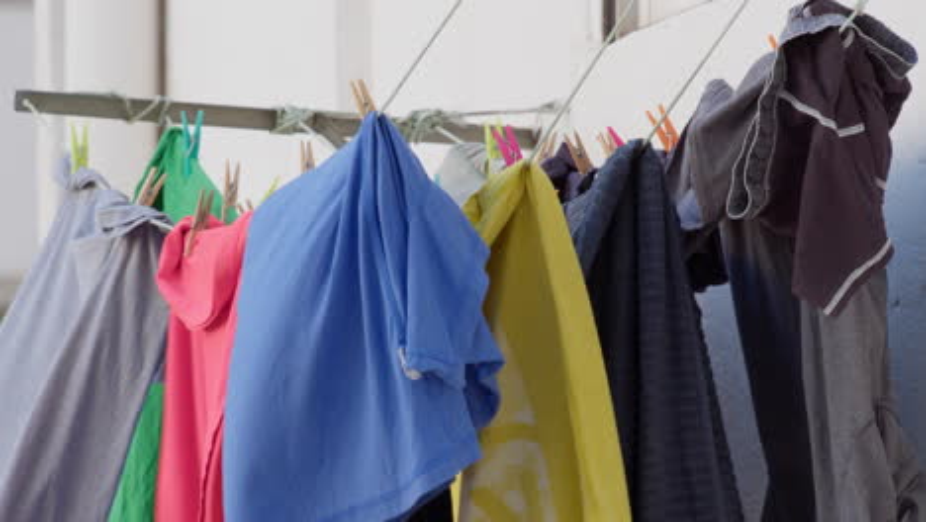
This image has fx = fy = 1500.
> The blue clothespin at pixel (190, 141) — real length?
~0.07 metres
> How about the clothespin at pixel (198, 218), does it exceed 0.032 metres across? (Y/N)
N
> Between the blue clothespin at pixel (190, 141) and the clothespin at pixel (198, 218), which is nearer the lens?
The clothespin
